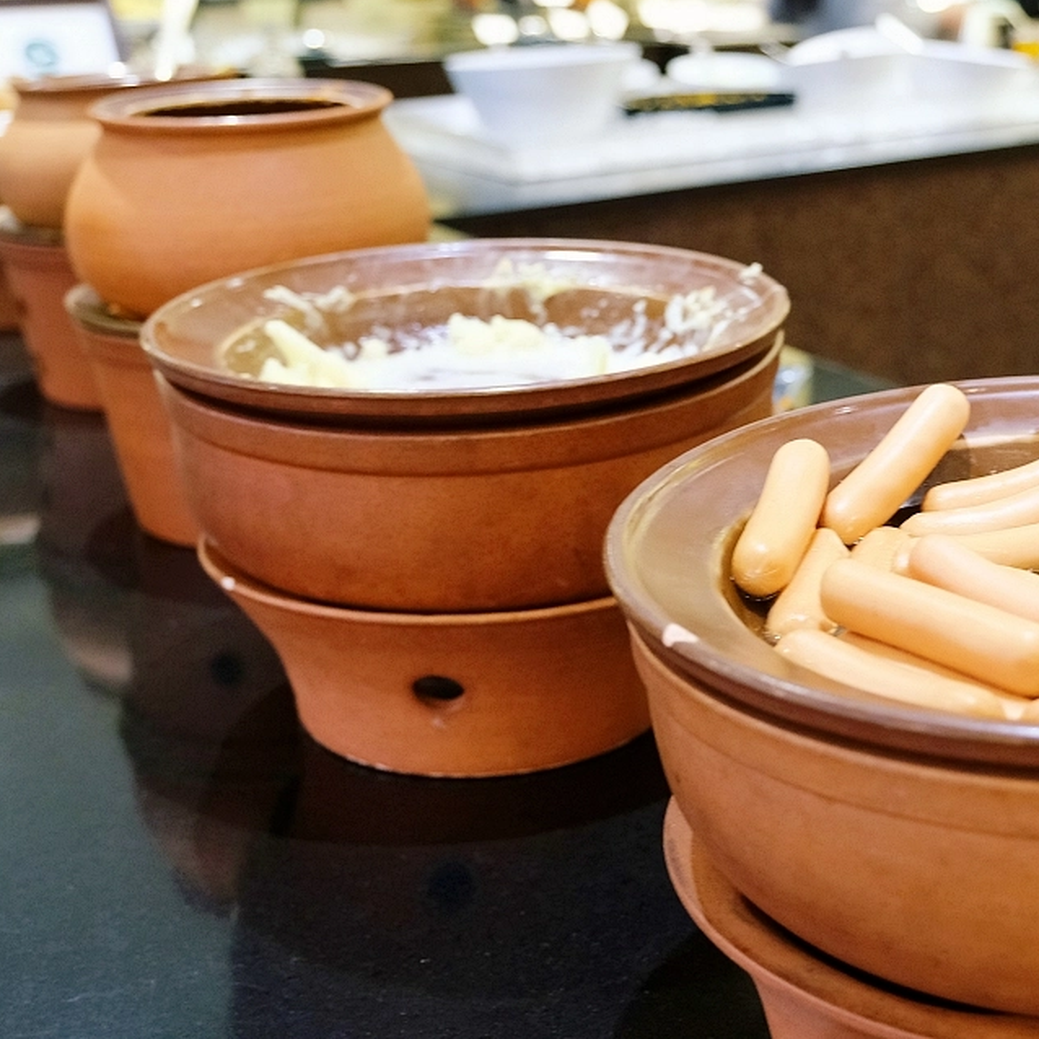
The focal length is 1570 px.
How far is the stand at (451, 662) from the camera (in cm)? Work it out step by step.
Edge pixels: (204, 569), (628, 632)
Real span ≈ 26.3 cm
Span in the image = √((628 - 204)² + (632 - 569)²) = 429 px
Depth = focal length · real span / span in the image = 1570 · 26.3 / 429 = 96.2 cm
